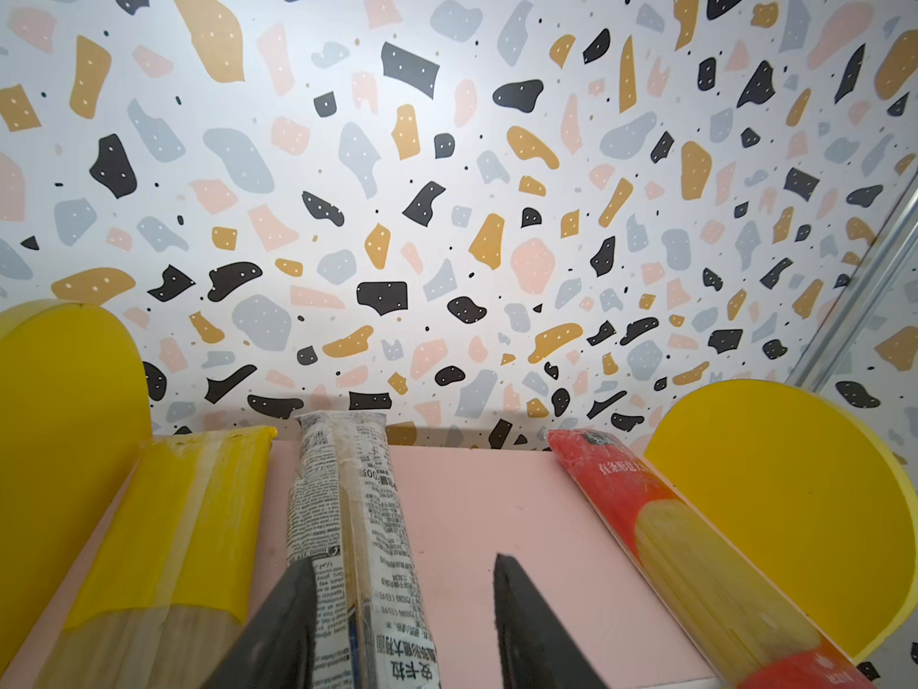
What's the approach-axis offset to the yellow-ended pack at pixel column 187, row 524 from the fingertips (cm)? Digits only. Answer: 10
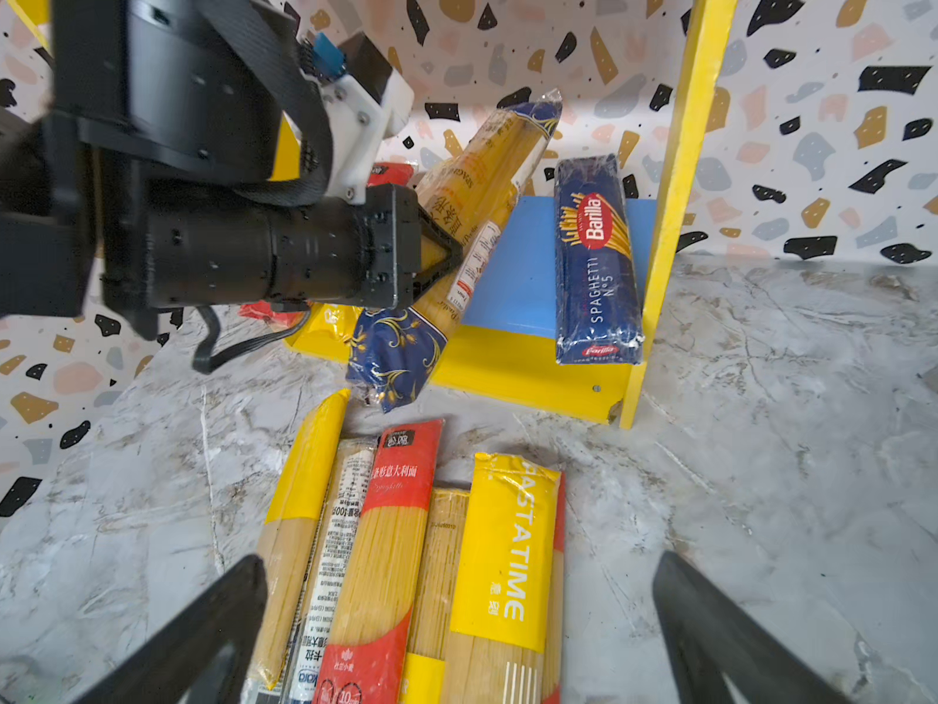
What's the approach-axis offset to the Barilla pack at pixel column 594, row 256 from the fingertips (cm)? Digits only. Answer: 28
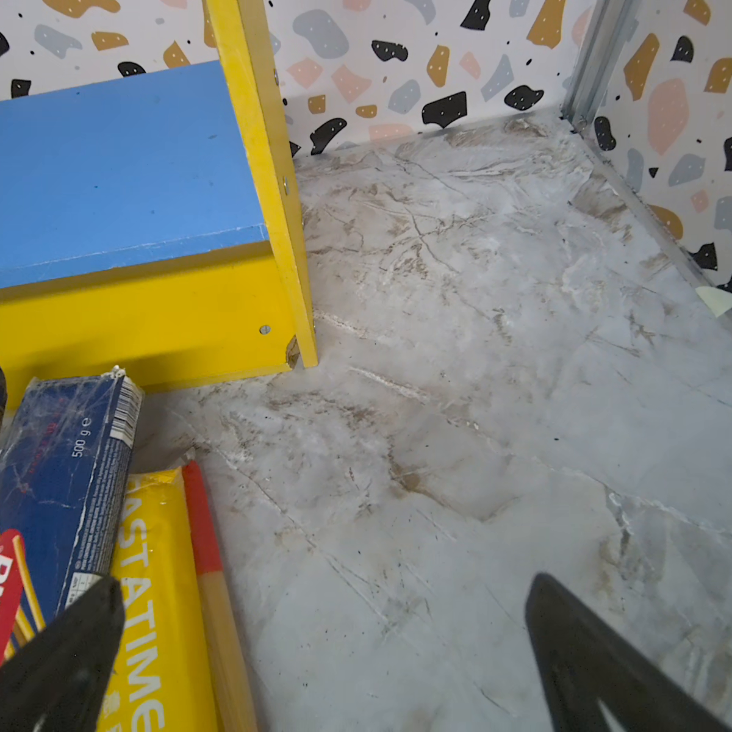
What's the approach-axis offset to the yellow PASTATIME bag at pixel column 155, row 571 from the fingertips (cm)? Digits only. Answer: 9
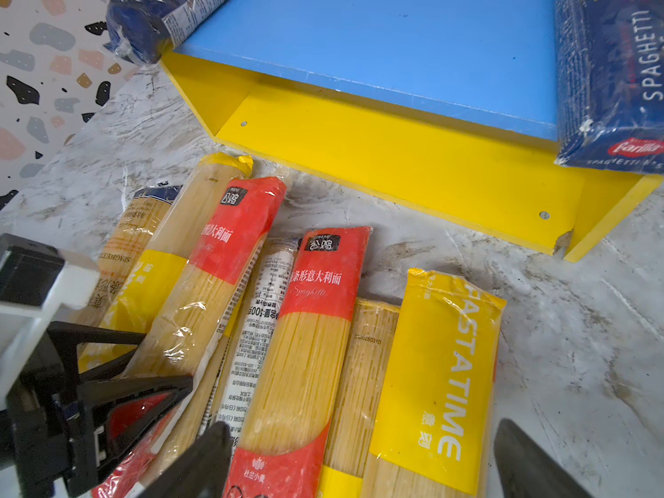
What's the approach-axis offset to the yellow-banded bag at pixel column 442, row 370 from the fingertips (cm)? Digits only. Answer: 11
